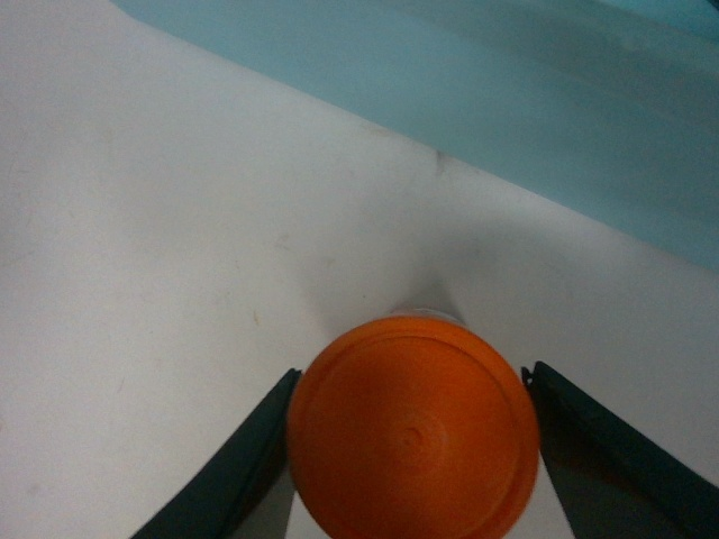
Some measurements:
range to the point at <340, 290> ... 6.5in
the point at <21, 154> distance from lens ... 7.5in
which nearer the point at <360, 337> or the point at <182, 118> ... The point at <360, 337>
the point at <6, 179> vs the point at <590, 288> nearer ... The point at <590, 288>
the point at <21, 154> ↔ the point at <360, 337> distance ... 7.5in
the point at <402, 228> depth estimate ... 6.4in
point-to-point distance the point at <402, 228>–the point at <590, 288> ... 2.7in
